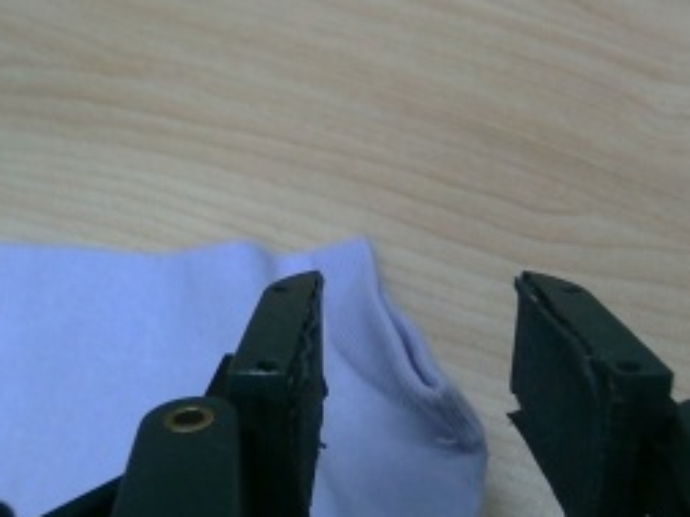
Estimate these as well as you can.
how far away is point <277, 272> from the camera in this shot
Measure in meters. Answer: 0.167 meters
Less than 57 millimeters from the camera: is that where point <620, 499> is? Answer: no
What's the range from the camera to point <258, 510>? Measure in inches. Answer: 2.9 inches
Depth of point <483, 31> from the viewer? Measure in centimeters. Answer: 21.1 centimeters
